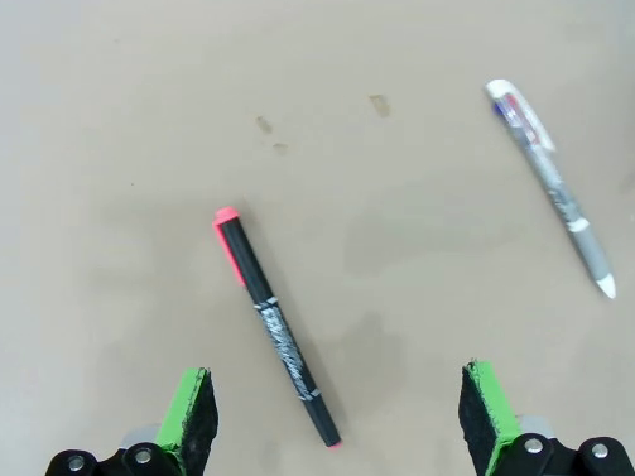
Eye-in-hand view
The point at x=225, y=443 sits 22.3 cm from the camera.
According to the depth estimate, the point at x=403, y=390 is 22.8 cm from the camera.
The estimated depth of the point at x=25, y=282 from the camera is 21.0 cm.
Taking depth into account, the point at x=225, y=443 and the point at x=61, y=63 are 22.2 cm apart.
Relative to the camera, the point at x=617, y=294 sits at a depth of 23.4 cm.
